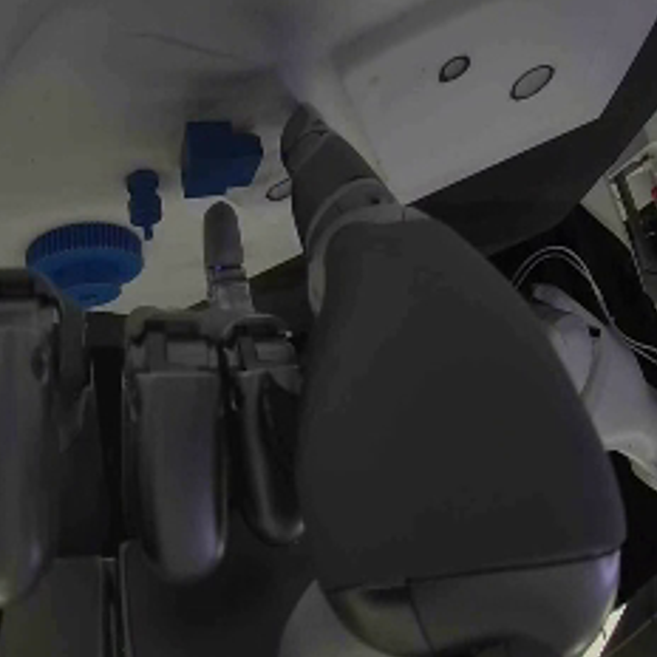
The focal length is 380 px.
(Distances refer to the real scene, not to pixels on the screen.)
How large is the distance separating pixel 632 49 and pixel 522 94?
0.259ft

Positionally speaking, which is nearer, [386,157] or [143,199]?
[143,199]

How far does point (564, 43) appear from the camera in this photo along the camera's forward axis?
0.123 meters

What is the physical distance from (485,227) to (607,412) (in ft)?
0.727

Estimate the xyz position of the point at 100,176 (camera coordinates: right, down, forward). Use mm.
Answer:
(-90, -46, 128)

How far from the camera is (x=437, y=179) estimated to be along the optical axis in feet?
0.773

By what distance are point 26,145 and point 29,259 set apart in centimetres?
7.2

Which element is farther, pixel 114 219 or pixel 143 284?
pixel 143 284

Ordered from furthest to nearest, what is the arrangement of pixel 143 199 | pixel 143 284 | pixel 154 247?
pixel 143 284
pixel 154 247
pixel 143 199

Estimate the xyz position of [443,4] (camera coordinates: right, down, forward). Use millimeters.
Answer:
(38, -82, 100)

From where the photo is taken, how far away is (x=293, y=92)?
12.4 centimetres

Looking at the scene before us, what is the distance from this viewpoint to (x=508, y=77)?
0.452ft

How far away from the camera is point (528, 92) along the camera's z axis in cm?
15.2

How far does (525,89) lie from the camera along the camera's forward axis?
14.8 centimetres

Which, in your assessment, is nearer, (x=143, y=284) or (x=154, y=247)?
(x=154, y=247)

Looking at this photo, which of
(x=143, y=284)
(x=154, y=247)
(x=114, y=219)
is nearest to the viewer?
(x=114, y=219)

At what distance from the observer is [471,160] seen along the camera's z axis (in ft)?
0.722

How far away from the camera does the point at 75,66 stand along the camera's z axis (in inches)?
3.16

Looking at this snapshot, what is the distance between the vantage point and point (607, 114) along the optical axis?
0.741 feet

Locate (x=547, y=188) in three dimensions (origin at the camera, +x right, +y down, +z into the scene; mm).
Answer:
(236, -114, 356)

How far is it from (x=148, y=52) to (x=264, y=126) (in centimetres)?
5.5

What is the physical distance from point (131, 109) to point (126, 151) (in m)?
0.021

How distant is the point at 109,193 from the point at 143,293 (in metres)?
0.133
